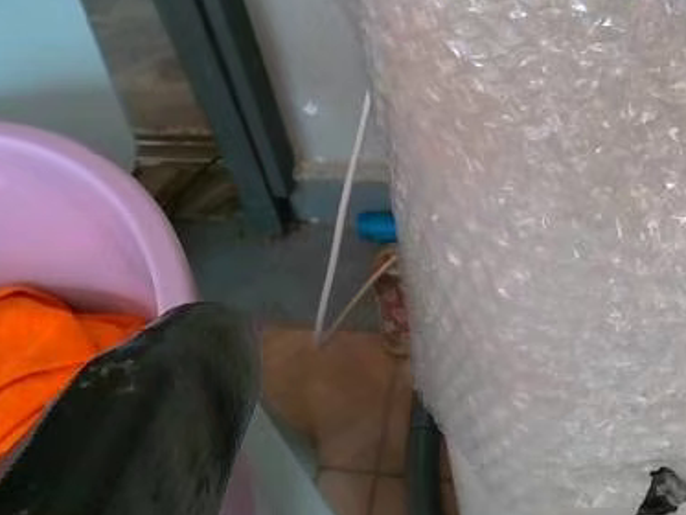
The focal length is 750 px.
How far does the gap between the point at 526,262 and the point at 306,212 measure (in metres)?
0.828

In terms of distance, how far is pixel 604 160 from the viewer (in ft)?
0.602

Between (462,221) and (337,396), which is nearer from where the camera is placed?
(462,221)

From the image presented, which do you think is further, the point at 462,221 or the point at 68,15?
the point at 68,15

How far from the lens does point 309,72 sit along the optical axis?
91.5 centimetres

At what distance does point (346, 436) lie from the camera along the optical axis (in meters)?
0.882

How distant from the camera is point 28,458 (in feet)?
0.213

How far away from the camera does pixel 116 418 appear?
0.070 metres

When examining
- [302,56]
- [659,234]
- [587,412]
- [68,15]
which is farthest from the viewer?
[302,56]

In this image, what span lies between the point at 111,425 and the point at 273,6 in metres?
0.854

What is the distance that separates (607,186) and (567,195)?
12mm

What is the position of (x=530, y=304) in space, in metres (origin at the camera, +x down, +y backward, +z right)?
(0.015, -0.230, 0.059)

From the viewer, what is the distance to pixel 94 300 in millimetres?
409

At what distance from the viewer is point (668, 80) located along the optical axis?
163 mm

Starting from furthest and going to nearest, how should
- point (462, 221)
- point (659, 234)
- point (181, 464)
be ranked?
point (462, 221)
point (659, 234)
point (181, 464)

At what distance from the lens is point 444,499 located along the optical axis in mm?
817

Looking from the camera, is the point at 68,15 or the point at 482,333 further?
the point at 68,15

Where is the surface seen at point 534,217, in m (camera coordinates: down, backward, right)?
(-0.011, -0.206, 0.053)

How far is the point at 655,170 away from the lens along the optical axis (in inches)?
7.06

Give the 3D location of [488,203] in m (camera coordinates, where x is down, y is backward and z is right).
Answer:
(-0.015, -0.210, 0.041)

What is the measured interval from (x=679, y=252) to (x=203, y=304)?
0.468 ft

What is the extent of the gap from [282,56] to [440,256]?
0.717m

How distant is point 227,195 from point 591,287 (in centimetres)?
91.8
